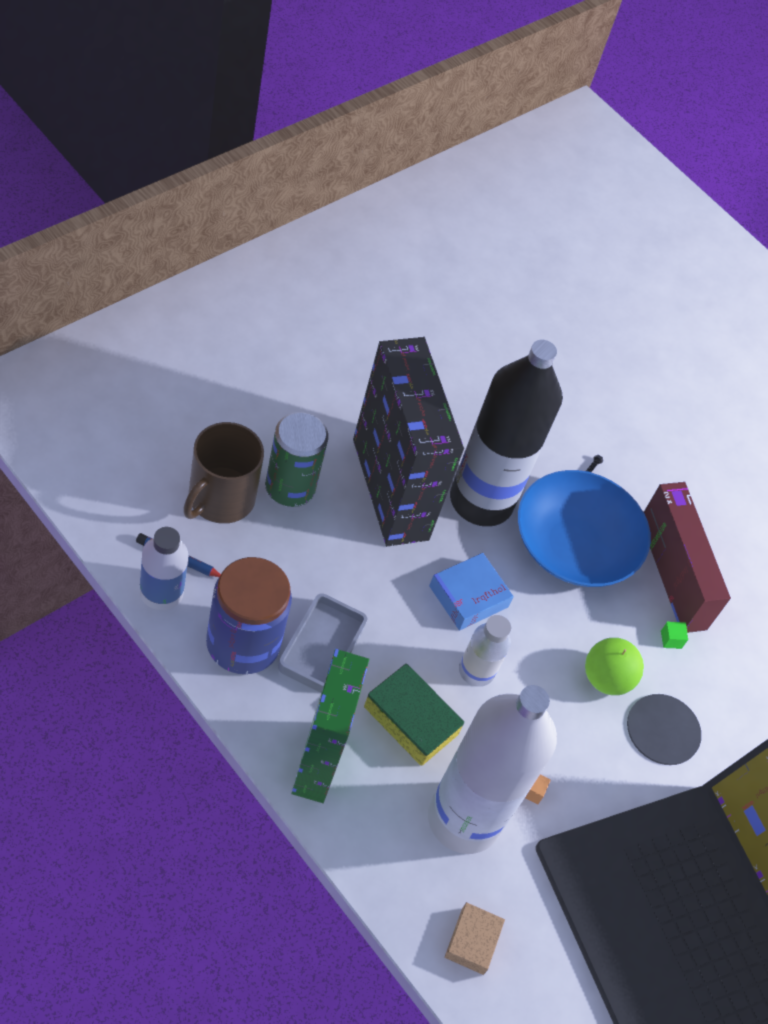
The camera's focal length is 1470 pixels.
the can at pixel (x=296, y=459) camera range: 180 centimetres.
the cube at pixel (x=674, y=635) z-depth: 185 centimetres.
farther one between the tray at pixel (x=321, y=640) and the bottle at pixel (x=493, y=770): The tray.
sensor-to-spot at (x=402, y=1005) distance: 233 centimetres.
the spot at (x=713, y=611)-the spot at (x=17, y=525) closer to camera: The spot at (x=713, y=611).
